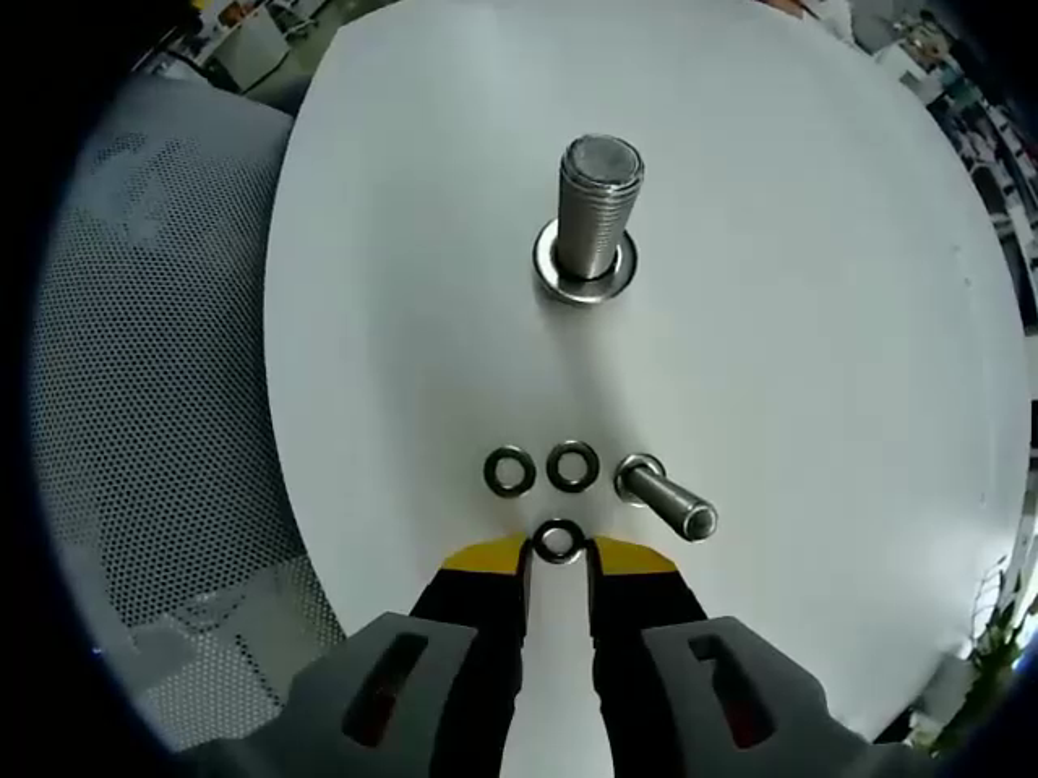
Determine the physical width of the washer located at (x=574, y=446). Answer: 2.0 centimetres
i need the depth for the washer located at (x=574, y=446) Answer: 12.8 centimetres
